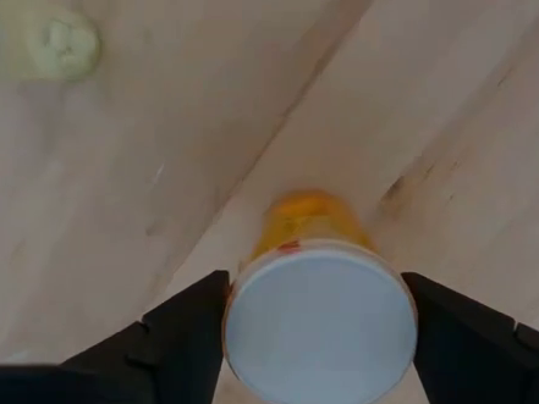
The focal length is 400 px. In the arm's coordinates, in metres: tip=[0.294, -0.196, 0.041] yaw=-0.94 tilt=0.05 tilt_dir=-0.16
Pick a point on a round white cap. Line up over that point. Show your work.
Round white cap: at (317, 320)
Where the gripper would land: (320, 292)
Offset right in the picture: about -0.003 m
Offset up in the picture: about 0.001 m
Picture right, in the arm's axes = (cos(yaw), sin(yaw)) = (cos(-0.94), sin(-0.94)) = (0.590, -0.808)
Picture up, in the arm's axes = (-sin(yaw), cos(yaw)) = (0.808, 0.590)
Move = offset right * picture right + offset up * picture up = -0.003 * (0.590, -0.808) + 0.001 * (0.808, 0.590) = (-0.001, 0.003) m
Goal = tip + move = (0.294, -0.196) + (-0.001, 0.003) = (0.293, -0.193) m
Length of the move = sqrt((-0.001)^2 + 0.003^2) = 0.003 m
Lined up to begin with (within 0.02 m)? 0.003 < 0.02, so yes
